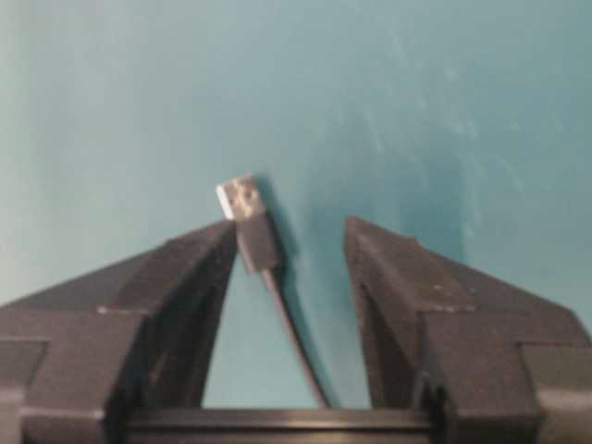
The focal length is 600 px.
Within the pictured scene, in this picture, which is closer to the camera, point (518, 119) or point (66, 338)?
point (66, 338)

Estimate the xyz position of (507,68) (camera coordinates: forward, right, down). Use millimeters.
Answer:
(177, 63, -48)

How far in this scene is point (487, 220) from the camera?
178 millimetres

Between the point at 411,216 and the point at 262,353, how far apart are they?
6.3 cm

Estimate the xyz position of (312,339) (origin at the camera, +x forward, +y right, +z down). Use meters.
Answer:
(0.187, 0.006, 0.034)

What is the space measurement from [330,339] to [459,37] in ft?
0.33

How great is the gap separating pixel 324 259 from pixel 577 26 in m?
0.10

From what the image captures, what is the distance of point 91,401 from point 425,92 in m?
0.14

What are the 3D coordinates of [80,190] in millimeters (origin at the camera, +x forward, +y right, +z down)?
(200, -70, -13)

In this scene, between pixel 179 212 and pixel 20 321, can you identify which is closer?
pixel 20 321

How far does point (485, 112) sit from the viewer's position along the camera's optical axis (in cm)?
17.8

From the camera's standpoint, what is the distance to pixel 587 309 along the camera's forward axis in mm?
173

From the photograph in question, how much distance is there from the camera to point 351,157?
0.606 feet

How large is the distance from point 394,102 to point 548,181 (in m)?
0.05

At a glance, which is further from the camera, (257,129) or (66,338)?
(257,129)

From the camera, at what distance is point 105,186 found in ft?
0.65

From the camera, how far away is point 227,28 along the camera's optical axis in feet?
0.63

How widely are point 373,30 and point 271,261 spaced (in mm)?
77

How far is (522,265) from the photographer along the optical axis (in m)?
0.18

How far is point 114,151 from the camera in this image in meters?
0.20

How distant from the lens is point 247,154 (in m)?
0.19
